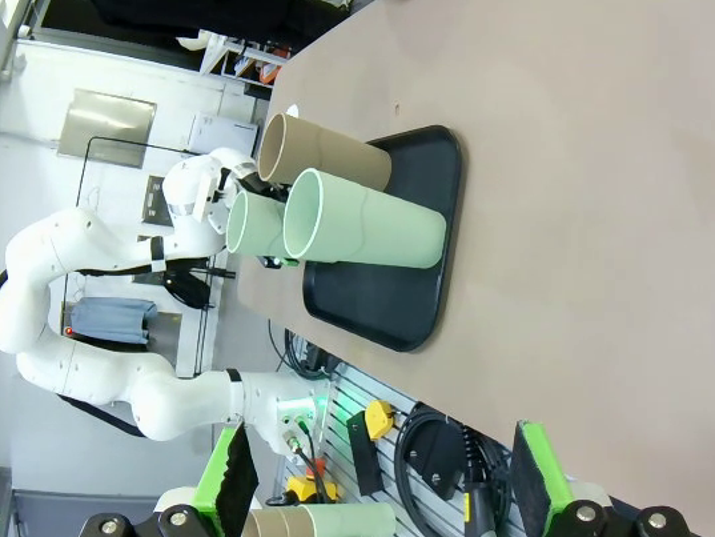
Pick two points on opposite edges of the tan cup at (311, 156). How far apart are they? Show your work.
Real span ≈ 17.1 cm
Opposite edges: (261, 144), (389, 176)
Span in pixels = sqrt((389 - 261)^2 + (176 - 144)^2) = 132 px
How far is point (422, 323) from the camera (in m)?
0.536
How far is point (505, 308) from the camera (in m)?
0.439
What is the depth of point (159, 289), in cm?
398.1
